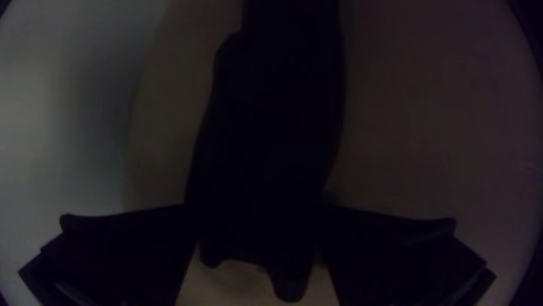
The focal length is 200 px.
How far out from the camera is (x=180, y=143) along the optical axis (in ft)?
0.618

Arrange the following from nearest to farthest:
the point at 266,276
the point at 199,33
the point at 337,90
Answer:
the point at 337,90 → the point at 266,276 → the point at 199,33

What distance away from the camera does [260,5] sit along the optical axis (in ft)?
0.422

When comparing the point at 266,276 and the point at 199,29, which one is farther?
the point at 199,29

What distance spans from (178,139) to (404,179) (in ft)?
0.643

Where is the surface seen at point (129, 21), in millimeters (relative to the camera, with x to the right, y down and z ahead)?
(-338, -355, 335)

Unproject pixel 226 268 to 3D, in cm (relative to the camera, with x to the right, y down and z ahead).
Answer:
(-2.6, 9.3, 14.3)

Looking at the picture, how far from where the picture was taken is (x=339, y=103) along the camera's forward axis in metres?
0.098

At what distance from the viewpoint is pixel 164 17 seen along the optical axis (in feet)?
0.880

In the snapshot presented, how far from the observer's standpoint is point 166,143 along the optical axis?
20.5 cm

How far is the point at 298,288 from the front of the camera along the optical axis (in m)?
0.103

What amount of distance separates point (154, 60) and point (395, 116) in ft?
1.060

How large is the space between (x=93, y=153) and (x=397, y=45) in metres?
0.574

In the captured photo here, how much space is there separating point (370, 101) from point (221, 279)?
0.180 metres

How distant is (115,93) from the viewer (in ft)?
1.232

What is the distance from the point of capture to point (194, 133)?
174 millimetres

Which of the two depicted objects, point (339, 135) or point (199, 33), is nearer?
point (339, 135)

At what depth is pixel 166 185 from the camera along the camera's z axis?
0.666ft

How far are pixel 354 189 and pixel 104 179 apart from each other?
0.550 m

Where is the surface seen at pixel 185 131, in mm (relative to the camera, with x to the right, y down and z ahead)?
(-72, -25, 185)

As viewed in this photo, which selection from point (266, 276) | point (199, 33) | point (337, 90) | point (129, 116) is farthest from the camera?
point (129, 116)

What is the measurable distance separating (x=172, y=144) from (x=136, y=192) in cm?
13.6

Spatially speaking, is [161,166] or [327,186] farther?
[161,166]
